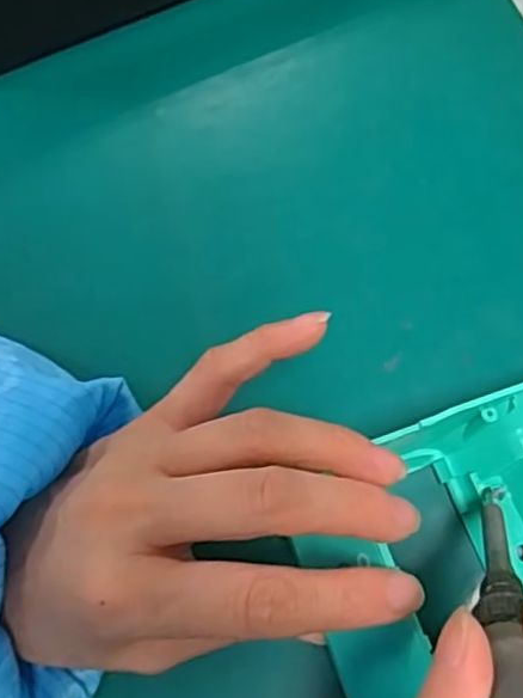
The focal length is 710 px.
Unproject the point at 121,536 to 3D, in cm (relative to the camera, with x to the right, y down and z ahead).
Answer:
(-3.7, 5.0, 20.2)

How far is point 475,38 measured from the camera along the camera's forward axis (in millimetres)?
329

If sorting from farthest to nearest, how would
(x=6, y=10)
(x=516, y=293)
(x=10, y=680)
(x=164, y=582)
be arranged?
1. (x=6, y=10)
2. (x=516, y=293)
3. (x=10, y=680)
4. (x=164, y=582)

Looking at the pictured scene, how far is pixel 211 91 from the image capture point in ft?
1.119

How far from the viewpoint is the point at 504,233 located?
0.300m

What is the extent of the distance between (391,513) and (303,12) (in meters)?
0.261

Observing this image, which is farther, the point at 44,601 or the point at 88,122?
the point at 88,122

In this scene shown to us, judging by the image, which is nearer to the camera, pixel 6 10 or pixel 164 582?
pixel 164 582

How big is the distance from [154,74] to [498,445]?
9.37 inches

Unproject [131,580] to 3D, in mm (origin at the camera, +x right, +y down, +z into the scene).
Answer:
(-33, 60, 197)

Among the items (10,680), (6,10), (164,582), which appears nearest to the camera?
(164,582)

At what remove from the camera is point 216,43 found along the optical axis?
13.82 inches

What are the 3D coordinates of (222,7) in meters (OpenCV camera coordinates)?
(-0.019, -0.175, 0.357)

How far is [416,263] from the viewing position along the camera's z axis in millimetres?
299

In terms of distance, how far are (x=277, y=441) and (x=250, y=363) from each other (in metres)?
0.035

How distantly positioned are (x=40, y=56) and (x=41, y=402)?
0.200 metres

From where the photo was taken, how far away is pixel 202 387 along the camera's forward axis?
23.3 cm

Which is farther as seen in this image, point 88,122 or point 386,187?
point 88,122

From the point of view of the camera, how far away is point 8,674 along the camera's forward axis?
0.740 feet

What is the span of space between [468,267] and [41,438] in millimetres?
180

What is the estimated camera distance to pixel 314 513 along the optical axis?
0.197 metres

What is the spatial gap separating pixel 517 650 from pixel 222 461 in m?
0.091

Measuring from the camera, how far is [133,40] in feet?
1.168
